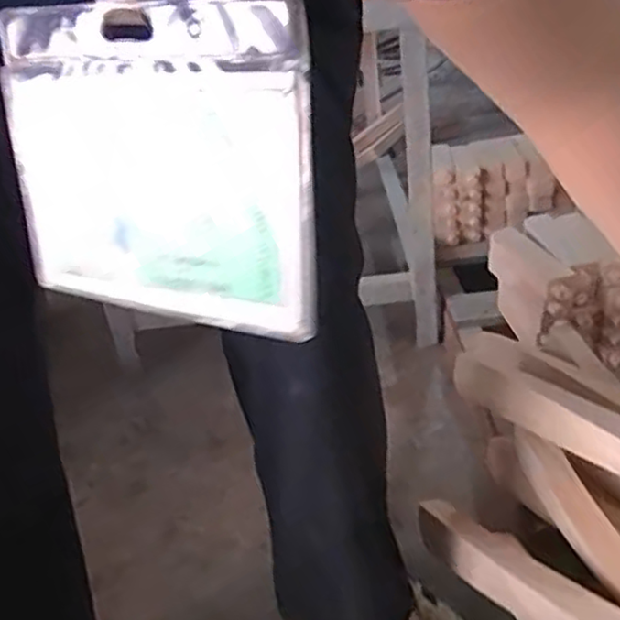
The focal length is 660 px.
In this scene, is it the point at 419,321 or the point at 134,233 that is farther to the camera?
the point at 419,321

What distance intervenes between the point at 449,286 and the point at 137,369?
0.62 metres

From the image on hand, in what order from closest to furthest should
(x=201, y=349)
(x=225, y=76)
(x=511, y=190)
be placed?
(x=225, y=76) → (x=201, y=349) → (x=511, y=190)

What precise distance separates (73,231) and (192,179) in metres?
0.05

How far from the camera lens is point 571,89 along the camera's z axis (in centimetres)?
32.8

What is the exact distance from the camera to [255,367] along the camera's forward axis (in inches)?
22.29

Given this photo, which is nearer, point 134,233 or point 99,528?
point 134,233

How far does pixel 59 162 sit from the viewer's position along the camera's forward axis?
0.20 meters

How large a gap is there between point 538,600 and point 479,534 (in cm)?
9.2

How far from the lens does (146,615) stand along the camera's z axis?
0.82m

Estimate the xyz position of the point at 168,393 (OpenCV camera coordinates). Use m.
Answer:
(-0.254, 0.150, 1.185)

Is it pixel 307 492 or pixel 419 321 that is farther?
pixel 419 321

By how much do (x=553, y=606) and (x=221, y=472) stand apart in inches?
22.41

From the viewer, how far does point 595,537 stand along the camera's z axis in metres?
0.59

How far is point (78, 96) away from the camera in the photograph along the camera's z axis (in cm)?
18.3

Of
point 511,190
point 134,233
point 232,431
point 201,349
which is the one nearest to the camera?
point 134,233

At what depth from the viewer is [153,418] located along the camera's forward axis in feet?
3.78

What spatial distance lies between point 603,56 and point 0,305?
45.7 centimetres

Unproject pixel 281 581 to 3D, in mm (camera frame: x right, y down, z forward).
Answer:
(-28, 266, 648)

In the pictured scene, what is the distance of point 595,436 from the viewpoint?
2.039 ft

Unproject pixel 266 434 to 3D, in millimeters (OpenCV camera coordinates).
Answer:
(-40, 114, 602)

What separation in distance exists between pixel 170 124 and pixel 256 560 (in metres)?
0.81

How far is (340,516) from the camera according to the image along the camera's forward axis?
0.56 metres
